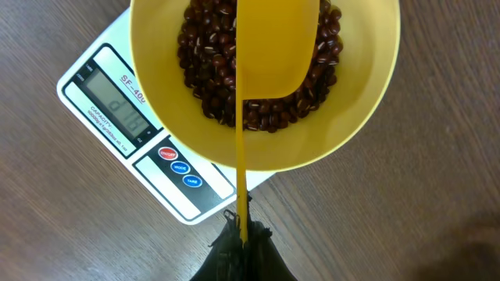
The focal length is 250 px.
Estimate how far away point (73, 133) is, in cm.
21.0
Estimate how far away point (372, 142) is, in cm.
21.3
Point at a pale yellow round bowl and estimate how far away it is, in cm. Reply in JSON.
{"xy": [283, 151], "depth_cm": 14.3}
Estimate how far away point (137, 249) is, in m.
0.24
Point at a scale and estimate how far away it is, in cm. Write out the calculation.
Location: (191, 183)
Opposite edges: (90, 46), (203, 219)
Apparent span = sqrt((203 - 90)^2 + (219 - 46)^2) = 207 px
True span: about 15.4 cm
Distance = focal length * true span / apparent span = 250 * 15.4 / 207 = 18.6 cm
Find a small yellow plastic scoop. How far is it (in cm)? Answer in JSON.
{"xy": [276, 28], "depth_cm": 13.5}
